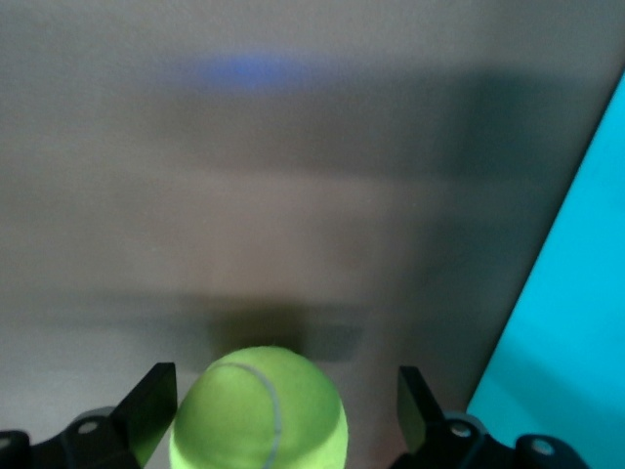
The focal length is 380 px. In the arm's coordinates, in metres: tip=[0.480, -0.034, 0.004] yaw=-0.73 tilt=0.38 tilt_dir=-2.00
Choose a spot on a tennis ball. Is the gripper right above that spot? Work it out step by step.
Tennis ball: pixel (264, 409)
Going straight down, the gripper lands at: (288, 360)
Offset right in the image ~ -0.010 m
Offset up in the image ~ 0.020 m (measured parallel to the ground, though from here the point appears below the landing spot)
Image right, in the arm's axes = (cos(yaw), sin(yaw)) = (cos(-0.73), sin(-0.73)) = (0.745, -0.667)
Image up, in the arm's axes = (-sin(yaw), cos(yaw)) = (0.667, 0.745)
Move = offset right * image right + offset up * image up = -0.010 * (0.745, -0.667) + 0.020 * (0.667, 0.745) = (0.006, 0.022) m
Goal = tip + move = (0.480, -0.034) + (0.006, 0.022) = (0.486, -0.012) m
Distance to move = sqrt(0.006**2 + 0.022**2) = 0.023 m
Lined up (within 0.02 m)? 0.023 >= 0.02, so no
